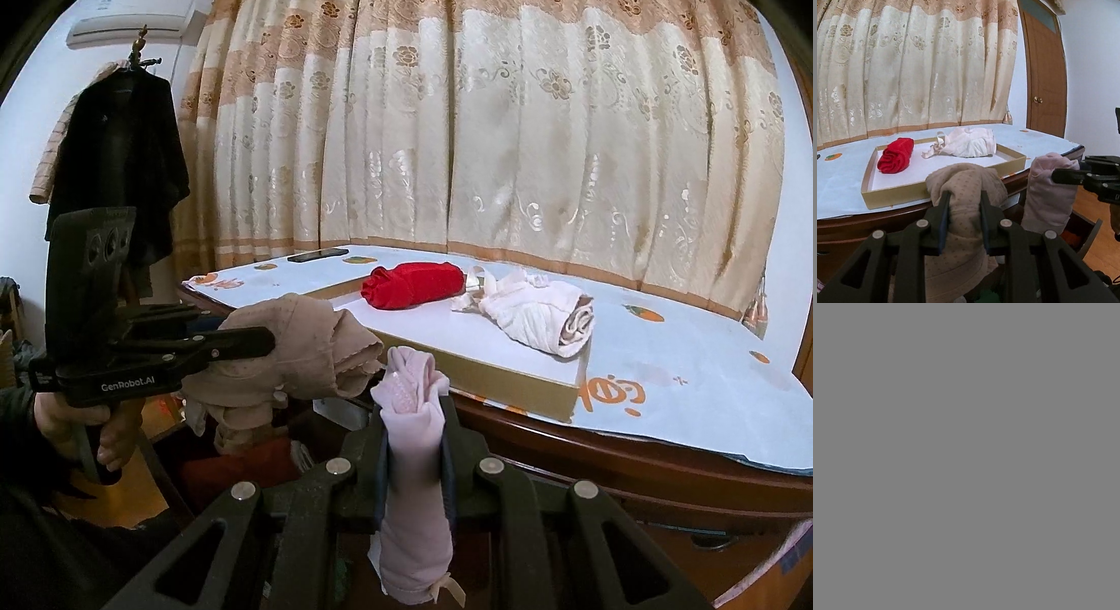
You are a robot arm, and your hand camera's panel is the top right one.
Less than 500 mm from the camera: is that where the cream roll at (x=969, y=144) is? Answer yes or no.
Yes
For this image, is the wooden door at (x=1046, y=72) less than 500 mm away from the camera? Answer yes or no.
No
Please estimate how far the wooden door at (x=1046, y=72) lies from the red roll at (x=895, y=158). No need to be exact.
roughly 1524 mm
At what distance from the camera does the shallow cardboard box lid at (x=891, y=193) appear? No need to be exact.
It's 175 mm away.
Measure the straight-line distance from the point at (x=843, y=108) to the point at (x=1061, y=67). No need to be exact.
Approximately 2072 mm.
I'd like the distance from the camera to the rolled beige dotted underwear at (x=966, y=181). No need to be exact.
The depth is 112 mm.
